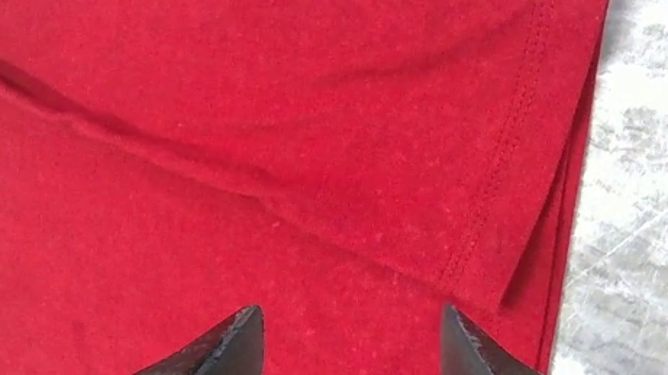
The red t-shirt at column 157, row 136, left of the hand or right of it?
left
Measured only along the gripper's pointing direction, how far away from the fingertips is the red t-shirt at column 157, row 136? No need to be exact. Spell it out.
one hundred forty millimetres
